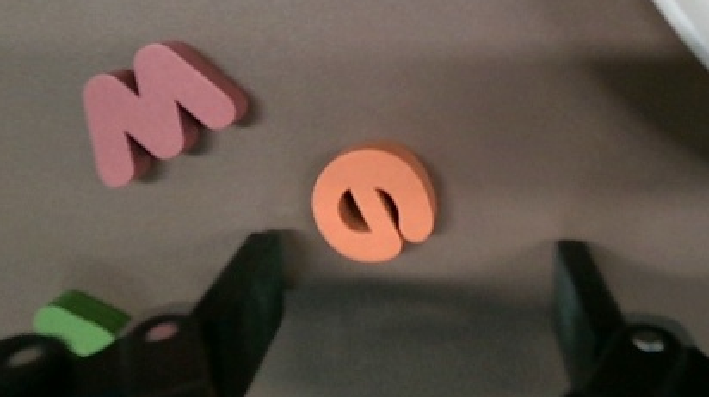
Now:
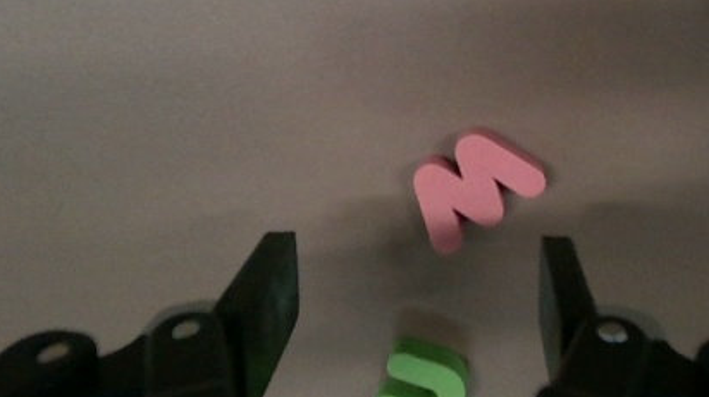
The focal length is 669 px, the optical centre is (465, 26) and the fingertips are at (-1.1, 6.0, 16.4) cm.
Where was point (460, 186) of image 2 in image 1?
[136, 105]
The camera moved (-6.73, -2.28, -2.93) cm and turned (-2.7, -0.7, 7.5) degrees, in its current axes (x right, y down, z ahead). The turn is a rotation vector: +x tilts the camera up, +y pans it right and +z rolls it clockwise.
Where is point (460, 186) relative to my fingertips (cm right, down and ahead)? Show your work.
Match in image 1: (136, 105)
Lens distortion: small
Corrected for the turn = (136, 105) rotated by (2.7, 0.7, -7.5) degrees = (159, 114)
Disparity in x = 159 - 460 = -301 px
Pixels from centre = 159 - 465 = -306 px
Depth = (focal length * move right - pixels from centre * move ahead) / disparity = (669 * (-6.73) - (-306) * (-2.93)) / (-301) = (-4502.37 - 896.58) / (-301) = -5398.95 / (-301) = 17.9 cm
Right of the camera = (x - centre x) * depth / focal length = (460 - 465) * 17.9 / 669 = -0.1 cm
Down from the camera = (y - centre y) * depth / focal length = (186 - 26) * 17.9 / 669 = 4.3 cm
Offset = (right, down, depth) - fingertips = (-0.1, 4.3, 17.9) - (-1.1, 6.0, 16.4) = (1.0, -1.7, 1.5) cm
Between the fingers? no
